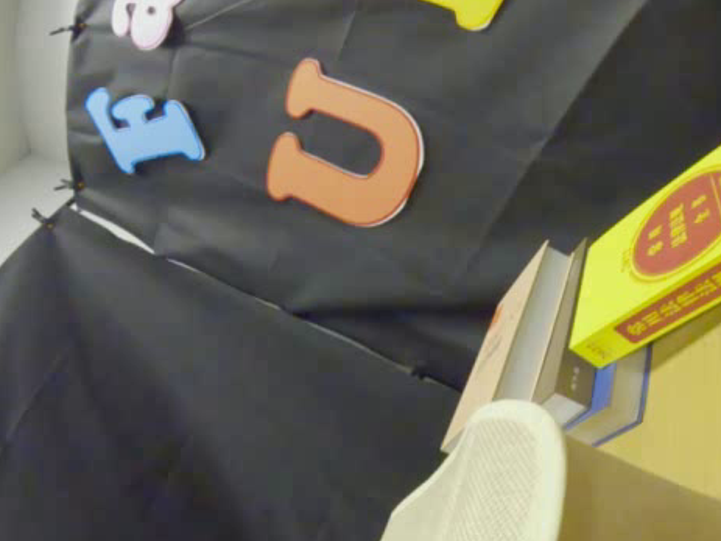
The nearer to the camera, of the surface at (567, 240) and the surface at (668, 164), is the surface at (668, 164).
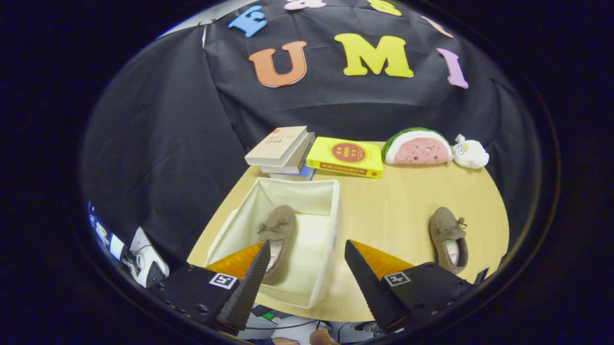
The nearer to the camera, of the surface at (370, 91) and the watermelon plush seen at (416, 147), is the watermelon plush seen at (416, 147).
